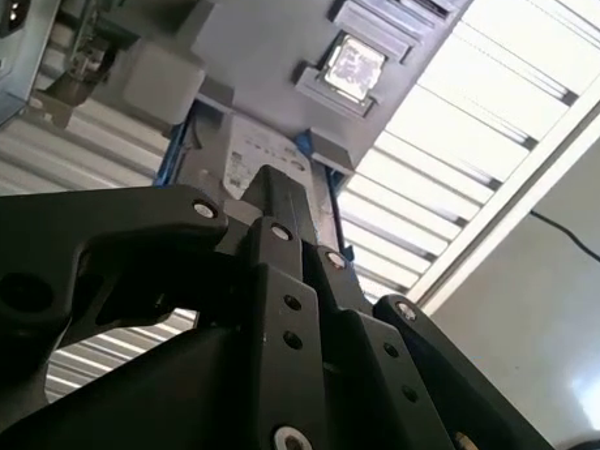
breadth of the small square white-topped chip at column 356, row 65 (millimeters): 35
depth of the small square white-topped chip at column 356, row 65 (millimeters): 335
